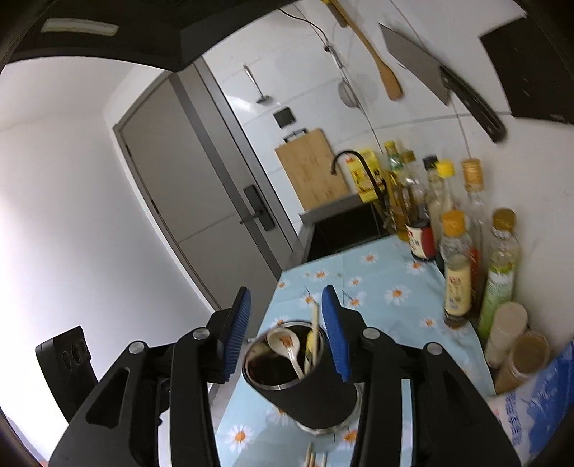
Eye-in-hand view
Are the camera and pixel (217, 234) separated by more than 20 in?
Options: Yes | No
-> Yes
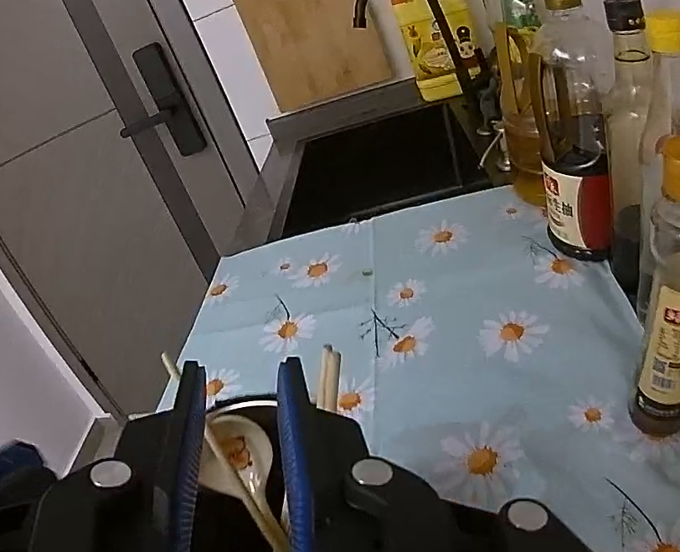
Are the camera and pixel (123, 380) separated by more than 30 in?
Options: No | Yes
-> Yes
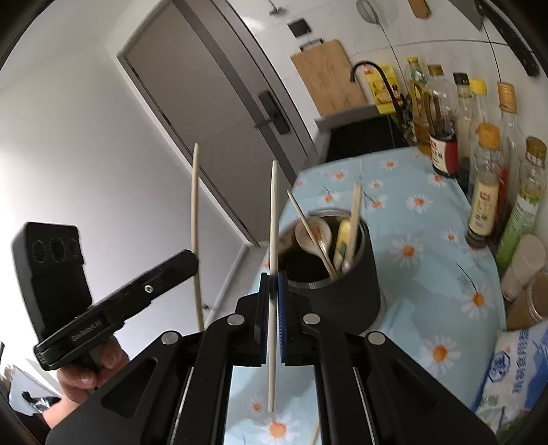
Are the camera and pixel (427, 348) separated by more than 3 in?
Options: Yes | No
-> Yes
